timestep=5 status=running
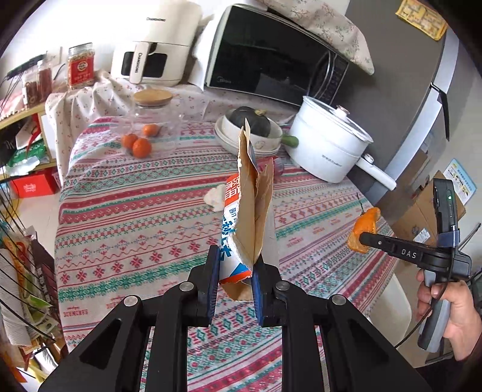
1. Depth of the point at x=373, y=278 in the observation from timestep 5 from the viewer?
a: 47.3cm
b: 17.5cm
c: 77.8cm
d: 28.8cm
d
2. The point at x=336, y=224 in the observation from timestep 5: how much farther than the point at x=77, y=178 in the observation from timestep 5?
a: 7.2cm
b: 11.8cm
b
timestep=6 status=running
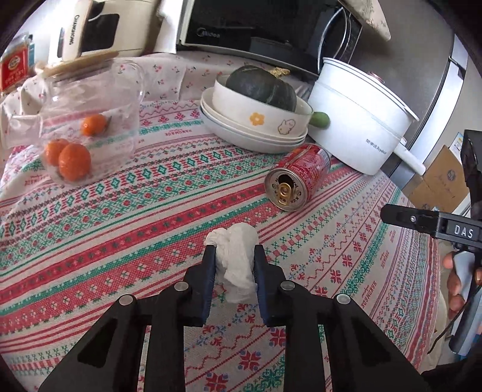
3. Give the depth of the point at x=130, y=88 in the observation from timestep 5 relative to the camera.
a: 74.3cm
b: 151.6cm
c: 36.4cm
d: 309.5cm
c
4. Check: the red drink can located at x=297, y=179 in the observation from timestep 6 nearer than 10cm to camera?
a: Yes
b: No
b
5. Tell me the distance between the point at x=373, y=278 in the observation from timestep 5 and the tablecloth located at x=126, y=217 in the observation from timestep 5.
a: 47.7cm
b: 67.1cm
a
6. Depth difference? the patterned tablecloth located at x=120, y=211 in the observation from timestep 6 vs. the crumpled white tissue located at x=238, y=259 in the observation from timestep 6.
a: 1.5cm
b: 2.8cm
b
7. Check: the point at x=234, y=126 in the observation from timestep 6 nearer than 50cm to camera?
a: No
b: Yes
b
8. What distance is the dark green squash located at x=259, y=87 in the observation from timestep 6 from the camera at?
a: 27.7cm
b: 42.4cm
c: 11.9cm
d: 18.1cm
d
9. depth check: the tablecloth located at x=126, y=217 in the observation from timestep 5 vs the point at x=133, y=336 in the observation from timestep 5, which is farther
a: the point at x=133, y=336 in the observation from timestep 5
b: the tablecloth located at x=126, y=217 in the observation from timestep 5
b
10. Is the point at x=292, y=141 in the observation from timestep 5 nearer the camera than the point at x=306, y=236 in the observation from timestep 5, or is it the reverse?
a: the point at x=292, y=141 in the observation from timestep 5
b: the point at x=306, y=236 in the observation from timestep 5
b
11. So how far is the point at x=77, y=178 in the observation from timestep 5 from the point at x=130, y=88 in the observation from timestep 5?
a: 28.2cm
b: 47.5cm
a
